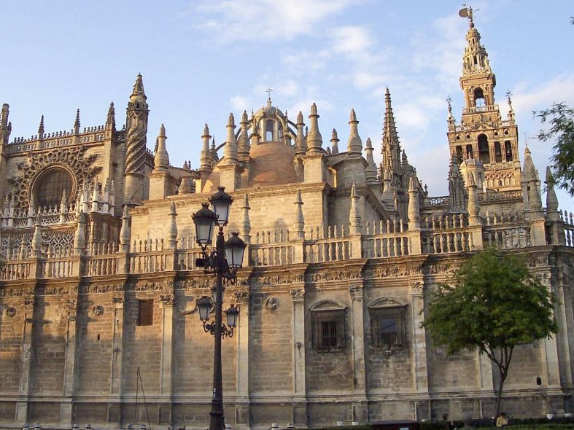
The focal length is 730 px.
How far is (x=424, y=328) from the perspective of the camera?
23684 millimetres

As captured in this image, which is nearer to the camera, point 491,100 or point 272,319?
point 272,319

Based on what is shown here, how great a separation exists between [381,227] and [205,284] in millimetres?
6725

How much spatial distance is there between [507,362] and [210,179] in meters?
17.2

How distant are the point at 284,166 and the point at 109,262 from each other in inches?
369

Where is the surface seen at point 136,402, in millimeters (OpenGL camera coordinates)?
(-5387, -6735, -25856)

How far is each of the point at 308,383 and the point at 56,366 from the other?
32.4 ft

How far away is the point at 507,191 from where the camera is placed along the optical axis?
184ft

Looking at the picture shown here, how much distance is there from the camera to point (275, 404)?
80.7ft

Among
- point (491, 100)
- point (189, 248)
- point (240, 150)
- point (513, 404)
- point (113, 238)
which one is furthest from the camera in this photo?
point (491, 100)

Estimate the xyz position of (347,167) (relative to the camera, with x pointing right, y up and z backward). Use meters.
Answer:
(2.61, 2.06, -31.43)

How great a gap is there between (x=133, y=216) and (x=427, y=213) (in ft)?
72.7

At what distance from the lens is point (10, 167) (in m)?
48.0

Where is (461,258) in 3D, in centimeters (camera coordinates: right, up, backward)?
(575, -143, -2417)

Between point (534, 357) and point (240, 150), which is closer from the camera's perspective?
point (534, 357)

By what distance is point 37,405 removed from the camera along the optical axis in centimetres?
2705

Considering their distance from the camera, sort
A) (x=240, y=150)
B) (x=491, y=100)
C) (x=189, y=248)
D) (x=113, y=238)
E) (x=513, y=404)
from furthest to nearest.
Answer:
(x=491, y=100)
(x=113, y=238)
(x=240, y=150)
(x=189, y=248)
(x=513, y=404)

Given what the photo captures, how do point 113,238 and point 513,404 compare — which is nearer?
point 513,404

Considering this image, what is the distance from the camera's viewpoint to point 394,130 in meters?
50.6

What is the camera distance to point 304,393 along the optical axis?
80.0ft

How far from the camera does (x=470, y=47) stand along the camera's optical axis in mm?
78849

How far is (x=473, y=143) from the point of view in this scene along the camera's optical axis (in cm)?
7146

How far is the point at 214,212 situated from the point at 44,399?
15492mm
